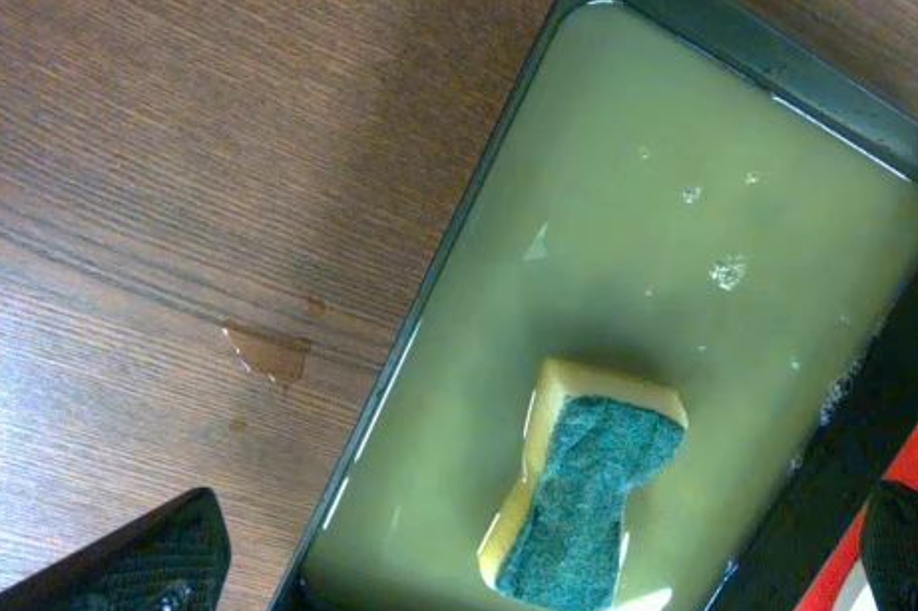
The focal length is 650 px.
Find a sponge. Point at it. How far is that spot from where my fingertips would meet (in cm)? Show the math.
Where the fingertips would meet: pixel (543, 520), depth ≈ 9.5 cm
Sponge: pixel (608, 420), depth ≈ 23.1 cm
Forward = object depth − fingertip depth = 23.1 − 9.5 = 13.6 cm
Right of the fingertips ≈ 2.2 cm
Down from the fingertips ≈ 1.3 cm
Total distance = √(forward² + right² + down²) = √(13.6² + 2.2² + 1.3²) = 13.8 cm
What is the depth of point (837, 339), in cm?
26.7
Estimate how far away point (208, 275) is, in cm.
22.5
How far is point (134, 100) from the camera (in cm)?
20.7
